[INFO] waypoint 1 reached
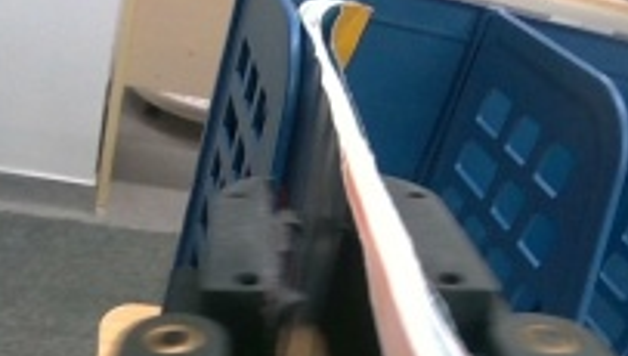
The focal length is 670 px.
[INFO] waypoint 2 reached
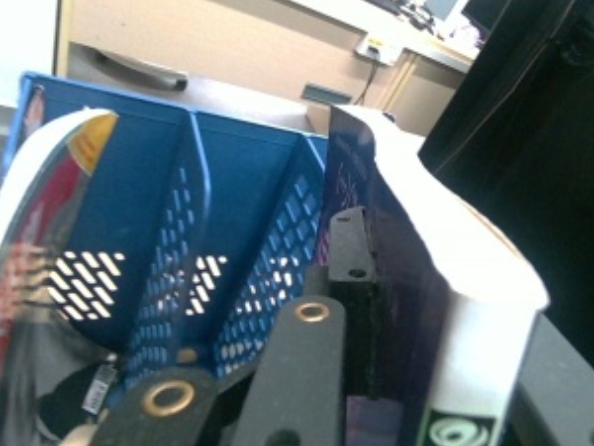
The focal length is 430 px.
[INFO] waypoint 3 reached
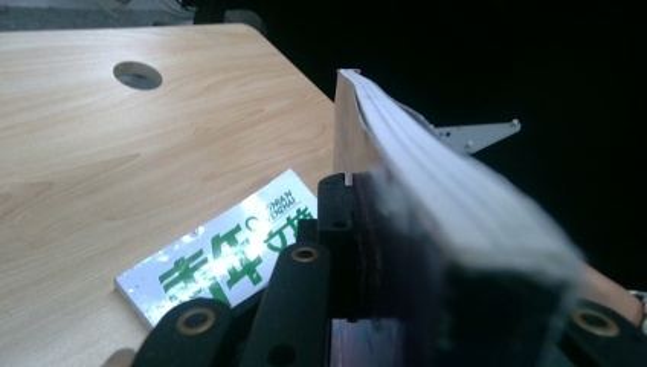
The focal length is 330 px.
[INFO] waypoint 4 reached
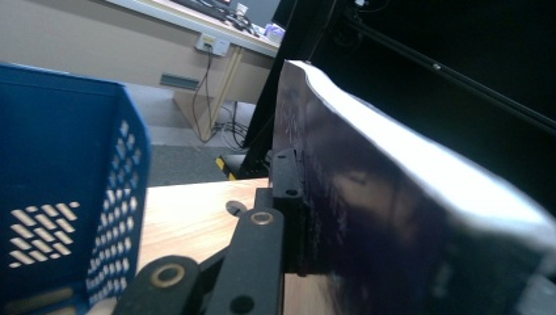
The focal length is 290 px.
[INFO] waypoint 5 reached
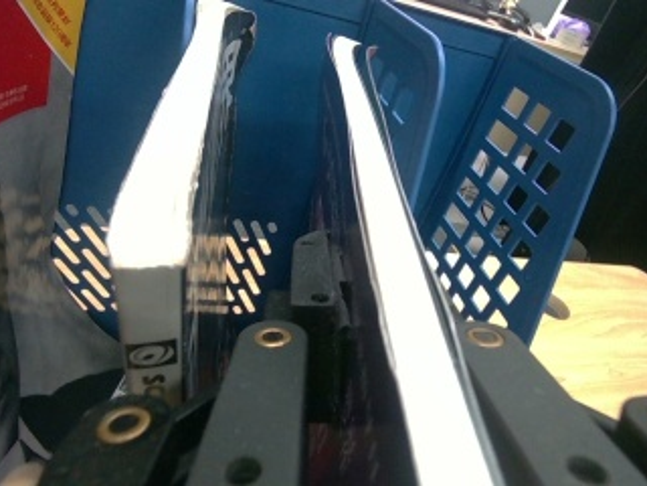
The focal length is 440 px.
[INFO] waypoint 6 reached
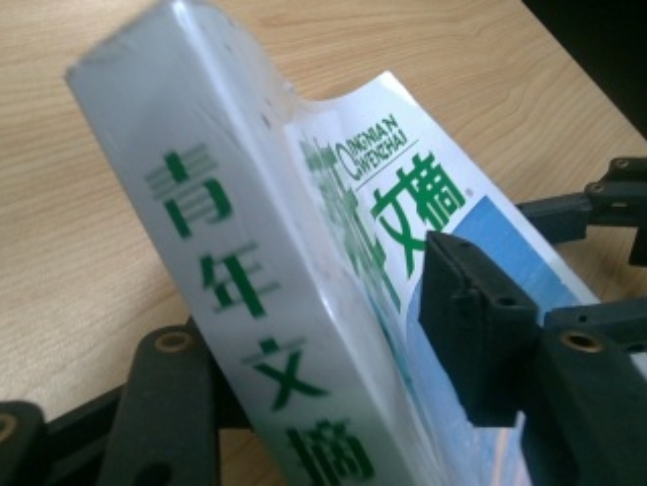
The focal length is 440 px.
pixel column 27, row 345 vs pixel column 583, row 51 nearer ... pixel column 27, row 345
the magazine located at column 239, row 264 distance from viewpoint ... 0.2 ft
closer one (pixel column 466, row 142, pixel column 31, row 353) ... pixel column 31, row 353
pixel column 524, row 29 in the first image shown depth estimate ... 0.7 ft
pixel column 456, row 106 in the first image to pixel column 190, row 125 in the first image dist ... 6.0 ft
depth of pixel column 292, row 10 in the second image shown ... 4.7 ft
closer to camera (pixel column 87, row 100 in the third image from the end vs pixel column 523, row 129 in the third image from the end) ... pixel column 87, row 100 in the third image from the end
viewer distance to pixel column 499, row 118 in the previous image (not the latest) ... 0.8 ft
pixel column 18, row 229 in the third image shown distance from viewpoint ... 0.8 ft
